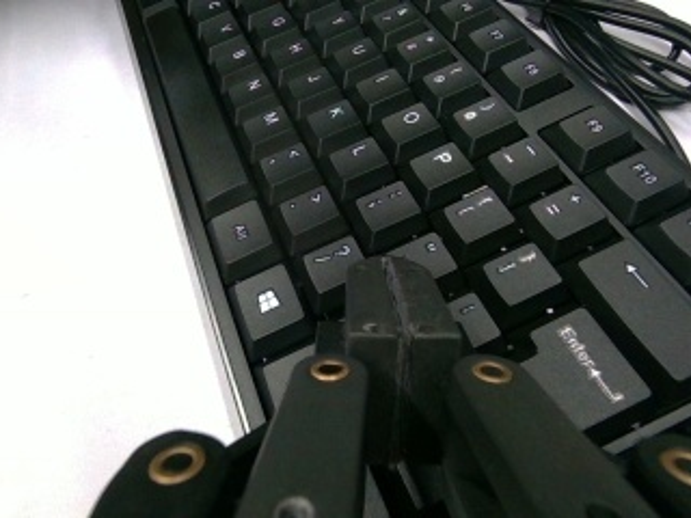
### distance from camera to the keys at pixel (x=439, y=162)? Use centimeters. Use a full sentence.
The depth of the keys at pixel (x=439, y=162) is 13.1 cm.

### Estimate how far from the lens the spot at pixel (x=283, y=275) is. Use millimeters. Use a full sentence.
The spot at pixel (x=283, y=275) has a depth from the camera of 122 mm.

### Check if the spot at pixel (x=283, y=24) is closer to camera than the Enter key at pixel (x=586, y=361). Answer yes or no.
No

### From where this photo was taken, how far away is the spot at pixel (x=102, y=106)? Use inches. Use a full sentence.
The distance from the camera to the spot at pixel (x=102, y=106) is 7.7 in.

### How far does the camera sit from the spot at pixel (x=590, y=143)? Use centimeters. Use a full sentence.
From where the picture was taken, the spot at pixel (x=590, y=143) is about 12.5 cm away.

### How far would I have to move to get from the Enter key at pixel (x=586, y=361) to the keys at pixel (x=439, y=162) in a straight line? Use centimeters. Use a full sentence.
The distance of the Enter key at pixel (x=586, y=361) from the keys at pixel (x=439, y=162) is about 6.3 cm.

